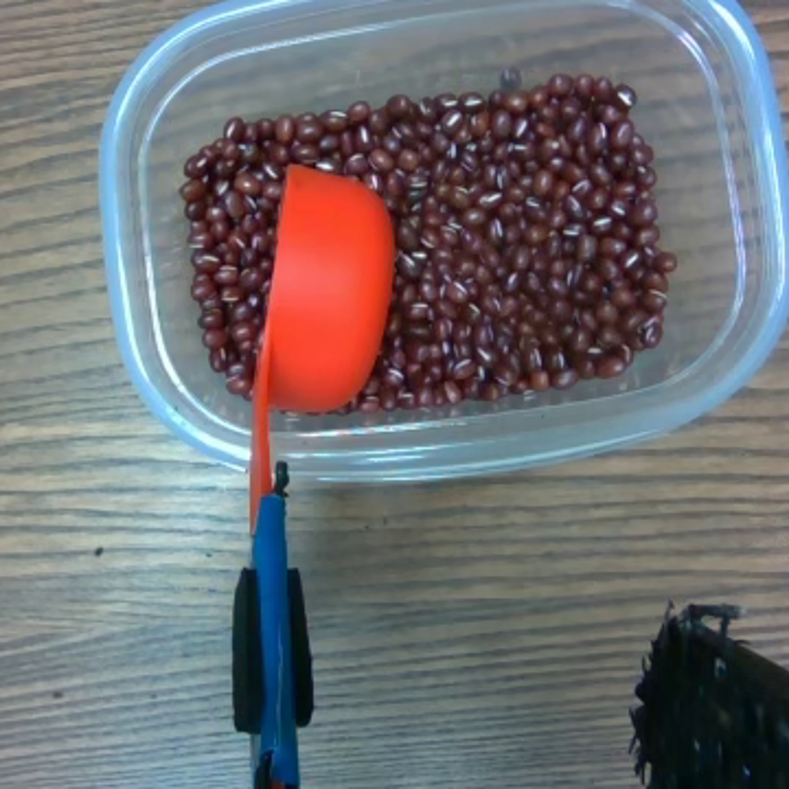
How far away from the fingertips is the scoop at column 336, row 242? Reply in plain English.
The straight-line distance between the gripper tips and the scoop at column 336, row 242 is 3.8 inches.

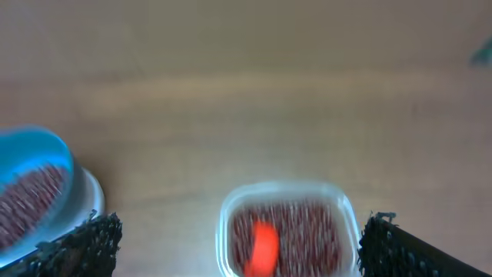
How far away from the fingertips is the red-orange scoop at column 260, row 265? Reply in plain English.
The straight-line distance between the gripper tips and the red-orange scoop at column 260, row 265 is 8.0 inches.

